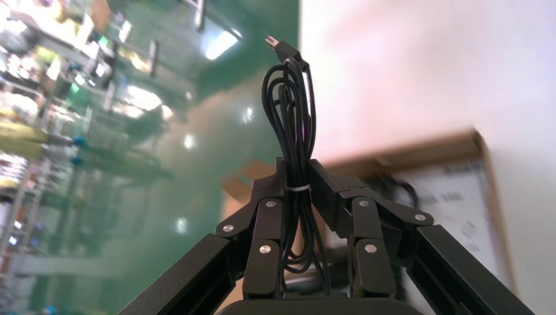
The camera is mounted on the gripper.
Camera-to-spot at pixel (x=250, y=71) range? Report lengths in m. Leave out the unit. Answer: 2.07
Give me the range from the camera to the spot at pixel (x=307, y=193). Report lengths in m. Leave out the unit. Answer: 0.16
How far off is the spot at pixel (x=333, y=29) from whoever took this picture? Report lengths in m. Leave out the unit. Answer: 0.44
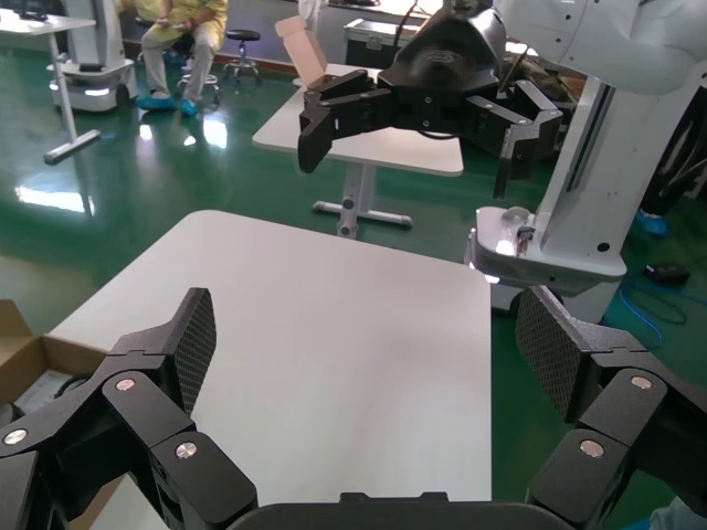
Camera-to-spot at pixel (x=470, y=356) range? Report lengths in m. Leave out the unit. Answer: 0.70
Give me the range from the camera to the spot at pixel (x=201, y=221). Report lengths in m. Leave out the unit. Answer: 0.96
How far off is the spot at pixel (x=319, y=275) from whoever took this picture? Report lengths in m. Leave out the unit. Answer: 0.83
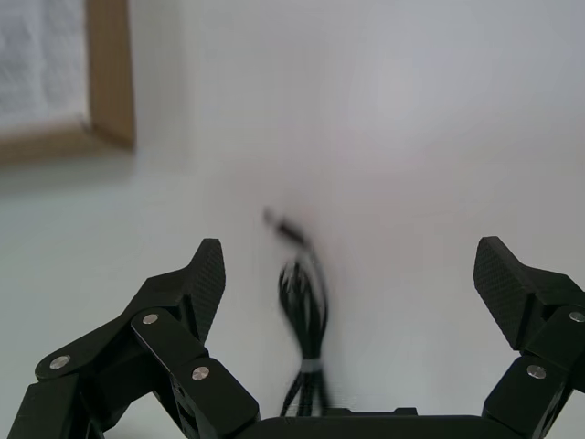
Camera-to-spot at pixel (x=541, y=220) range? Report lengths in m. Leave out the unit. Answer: 0.23
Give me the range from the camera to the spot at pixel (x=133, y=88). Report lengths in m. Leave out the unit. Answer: 0.30
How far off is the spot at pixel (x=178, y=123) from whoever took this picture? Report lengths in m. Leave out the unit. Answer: 0.29
